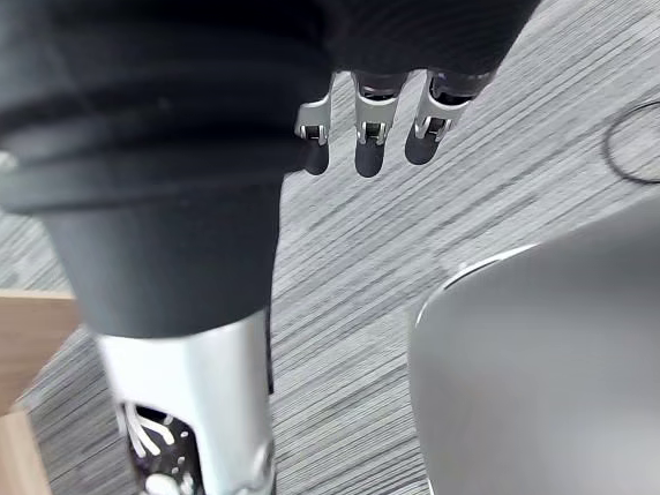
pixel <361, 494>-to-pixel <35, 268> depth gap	0.329 m
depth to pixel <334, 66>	0.063 m
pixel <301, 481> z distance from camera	0.612 m
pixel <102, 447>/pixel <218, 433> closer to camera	pixel <218, 433>
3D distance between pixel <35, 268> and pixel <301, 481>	0.883 m
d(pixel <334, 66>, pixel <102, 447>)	1.001 m
